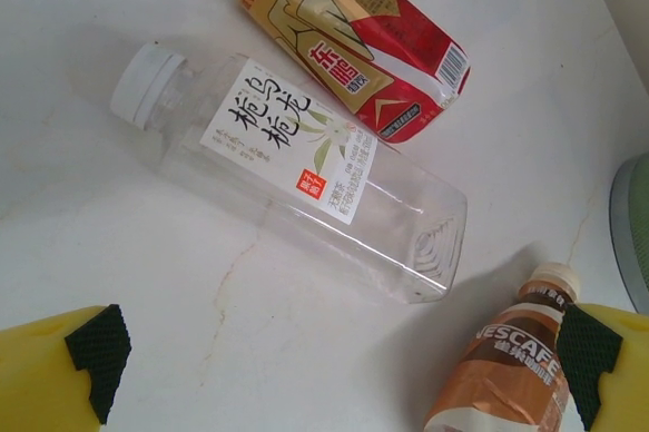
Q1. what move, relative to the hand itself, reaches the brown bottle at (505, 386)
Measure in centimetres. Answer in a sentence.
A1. The fingertips will meet the brown bottle at (505, 386) after a gripper-frame move of 8.7 centimetres right, 12.8 centimetres down and 8.3 centimetres forward.

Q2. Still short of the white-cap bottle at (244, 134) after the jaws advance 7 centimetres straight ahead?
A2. yes

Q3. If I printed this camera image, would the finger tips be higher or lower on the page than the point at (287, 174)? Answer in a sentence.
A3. In the camera image, the finger tips appear lower than the point at (287, 174).

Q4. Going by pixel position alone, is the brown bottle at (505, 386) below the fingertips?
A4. Yes.

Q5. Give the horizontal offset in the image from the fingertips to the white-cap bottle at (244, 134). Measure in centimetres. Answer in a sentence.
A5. The lateral offset of the white-cap bottle at (244, 134) from the gripper fingertips is 4.2 centimetres left.

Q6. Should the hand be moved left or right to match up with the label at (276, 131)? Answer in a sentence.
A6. From the hand's current position, the label at (276, 131) is to the left.

